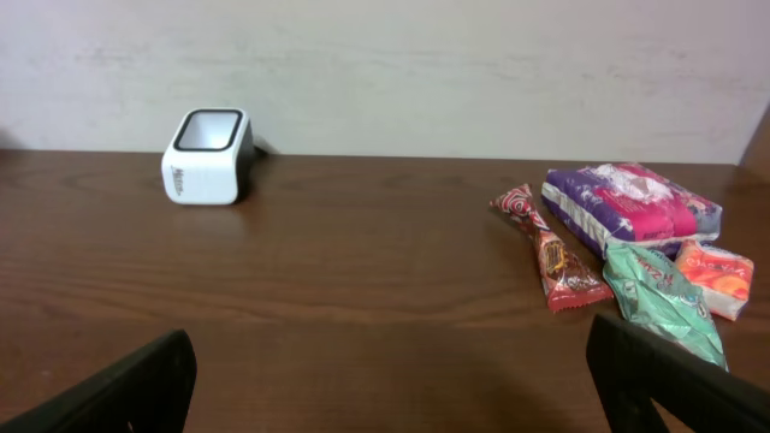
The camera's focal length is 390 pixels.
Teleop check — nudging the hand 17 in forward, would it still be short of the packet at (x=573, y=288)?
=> no
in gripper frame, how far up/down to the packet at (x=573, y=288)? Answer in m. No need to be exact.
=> For the arm to point straight at the packet at (x=573, y=288), its up/down shift in the gripper frame is 0.12 m down.
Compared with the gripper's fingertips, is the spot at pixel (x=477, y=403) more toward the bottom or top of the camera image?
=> The spot at pixel (x=477, y=403) is closer to the bottom edge than the gripper's fingertips.
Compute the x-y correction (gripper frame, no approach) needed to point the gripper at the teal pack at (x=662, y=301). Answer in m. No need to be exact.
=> It's 0.21 m right and 0.11 m down in the gripper's frame.
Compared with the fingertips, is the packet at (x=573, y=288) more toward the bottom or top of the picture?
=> The packet at (x=573, y=288) is closer to the top edge than the fingertips.
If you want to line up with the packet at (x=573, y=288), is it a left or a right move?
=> Right, as far as I can tell.
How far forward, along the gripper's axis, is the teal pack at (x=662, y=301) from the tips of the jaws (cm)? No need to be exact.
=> Looks like 17 cm.
